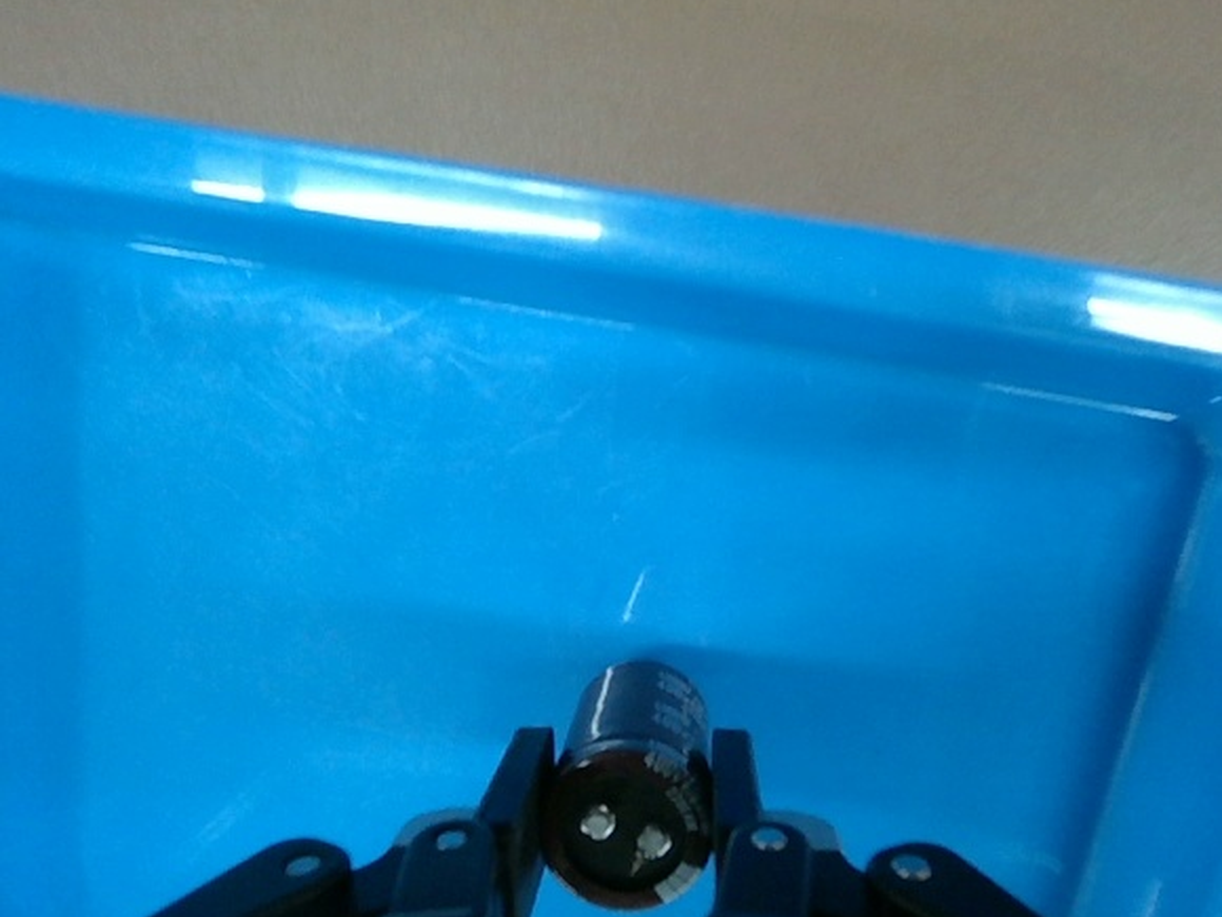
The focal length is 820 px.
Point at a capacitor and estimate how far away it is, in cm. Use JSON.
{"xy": [633, 795], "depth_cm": 14.2}
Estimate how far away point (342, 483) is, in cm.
19.0
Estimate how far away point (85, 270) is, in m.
0.182
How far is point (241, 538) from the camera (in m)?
0.195
